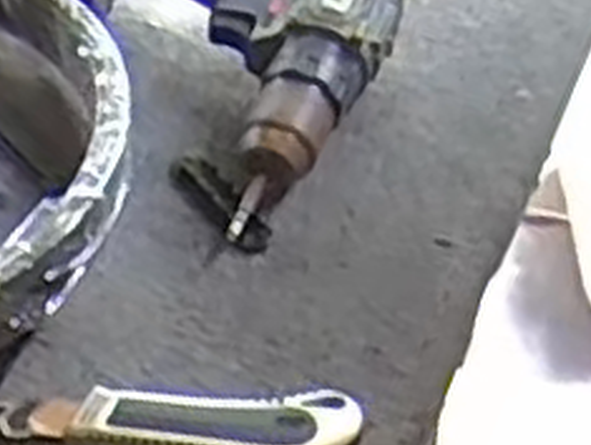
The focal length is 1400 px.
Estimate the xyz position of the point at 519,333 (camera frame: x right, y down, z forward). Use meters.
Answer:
(0.353, 0.176, 2.280)

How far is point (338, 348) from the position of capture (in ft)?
2.178

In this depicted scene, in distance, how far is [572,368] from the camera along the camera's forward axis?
224.3 centimetres

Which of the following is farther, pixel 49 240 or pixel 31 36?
pixel 31 36

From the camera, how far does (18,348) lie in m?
0.647

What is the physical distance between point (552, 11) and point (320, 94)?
0.685 ft

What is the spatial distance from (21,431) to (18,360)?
0.178 feet

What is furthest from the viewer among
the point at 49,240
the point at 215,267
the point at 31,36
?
the point at 31,36

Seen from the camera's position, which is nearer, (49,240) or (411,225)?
(49,240)

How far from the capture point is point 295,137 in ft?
2.382

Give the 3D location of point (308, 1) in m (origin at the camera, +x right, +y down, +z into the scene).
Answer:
(0.007, -0.123, 0.784)

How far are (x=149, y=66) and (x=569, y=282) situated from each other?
173.5cm

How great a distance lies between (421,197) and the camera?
2.487ft

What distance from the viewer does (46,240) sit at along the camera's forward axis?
2.083ft

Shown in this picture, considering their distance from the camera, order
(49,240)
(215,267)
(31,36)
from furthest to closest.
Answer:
(31,36), (215,267), (49,240)

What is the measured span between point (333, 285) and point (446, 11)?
25.9 centimetres

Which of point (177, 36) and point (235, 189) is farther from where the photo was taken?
point (177, 36)

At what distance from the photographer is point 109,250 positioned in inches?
27.77

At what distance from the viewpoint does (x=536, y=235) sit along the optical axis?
8.265ft

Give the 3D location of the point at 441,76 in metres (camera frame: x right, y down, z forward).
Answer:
(0.085, -0.086, 0.835)

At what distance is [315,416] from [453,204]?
0.612 feet

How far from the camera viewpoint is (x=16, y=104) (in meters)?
0.826

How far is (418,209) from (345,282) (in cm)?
7.5
